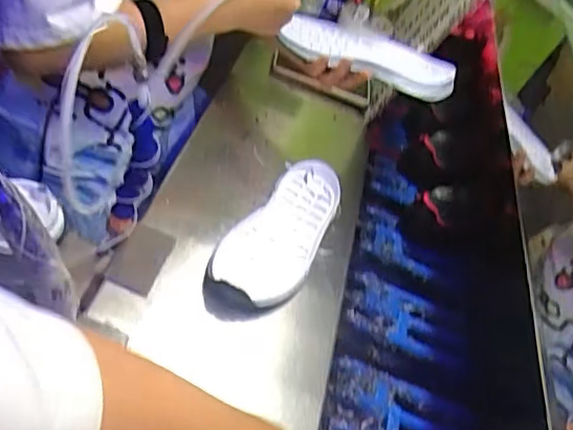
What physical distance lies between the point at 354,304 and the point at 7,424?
1.964 feet

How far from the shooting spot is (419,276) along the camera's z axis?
875 millimetres

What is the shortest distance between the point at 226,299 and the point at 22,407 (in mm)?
439

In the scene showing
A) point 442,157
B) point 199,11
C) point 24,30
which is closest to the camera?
point 24,30

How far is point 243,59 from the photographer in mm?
1031

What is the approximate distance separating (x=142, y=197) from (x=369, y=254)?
366 millimetres

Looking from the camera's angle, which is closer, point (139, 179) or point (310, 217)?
point (139, 179)

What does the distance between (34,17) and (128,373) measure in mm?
461

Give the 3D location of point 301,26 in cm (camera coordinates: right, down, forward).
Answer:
(2.2, -28.6, 93.5)

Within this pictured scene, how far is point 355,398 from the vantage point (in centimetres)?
66.8

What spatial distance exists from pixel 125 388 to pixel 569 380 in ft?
2.931

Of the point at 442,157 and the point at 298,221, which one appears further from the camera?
the point at 442,157

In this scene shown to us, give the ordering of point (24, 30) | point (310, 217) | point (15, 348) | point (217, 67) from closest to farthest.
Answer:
point (15, 348), point (24, 30), point (310, 217), point (217, 67)

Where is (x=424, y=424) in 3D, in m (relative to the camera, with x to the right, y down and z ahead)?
(0.156, 0.236, 0.681)

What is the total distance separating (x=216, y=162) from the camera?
845 millimetres

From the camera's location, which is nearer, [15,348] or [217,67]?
[15,348]

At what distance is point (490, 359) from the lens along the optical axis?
0.764 m

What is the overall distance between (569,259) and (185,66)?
2.253 feet

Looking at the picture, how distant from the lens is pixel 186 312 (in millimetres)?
630

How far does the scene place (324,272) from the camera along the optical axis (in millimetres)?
741

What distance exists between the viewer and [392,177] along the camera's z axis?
1.026 meters

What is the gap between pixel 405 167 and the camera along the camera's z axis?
1.033m

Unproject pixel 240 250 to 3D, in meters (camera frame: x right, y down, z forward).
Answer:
(-0.052, 0.040, 0.689)
